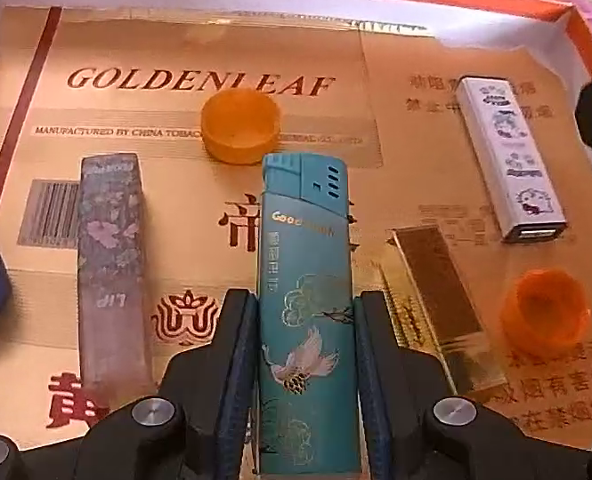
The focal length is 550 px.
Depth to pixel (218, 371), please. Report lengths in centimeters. About 9.6 cm.
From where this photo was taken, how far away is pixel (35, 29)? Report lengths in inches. About 8.8 in.
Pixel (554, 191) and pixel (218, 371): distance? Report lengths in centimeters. About 15.9 cm.
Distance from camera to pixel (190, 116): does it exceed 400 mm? No.
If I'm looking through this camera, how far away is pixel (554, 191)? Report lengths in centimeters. About 19.9 cm.
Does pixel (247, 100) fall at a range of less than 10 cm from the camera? No.
